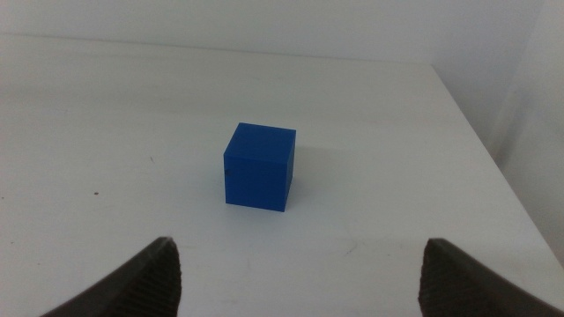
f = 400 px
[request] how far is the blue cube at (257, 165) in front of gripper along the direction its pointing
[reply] About 7.1 in along the axis.
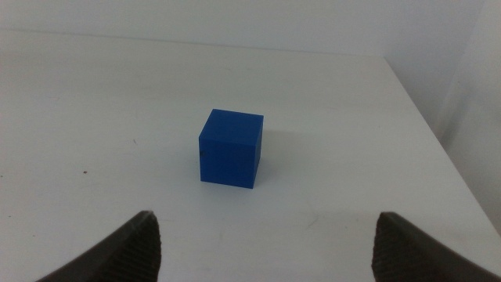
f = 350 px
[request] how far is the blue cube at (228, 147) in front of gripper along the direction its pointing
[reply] About 7.0 in along the axis.
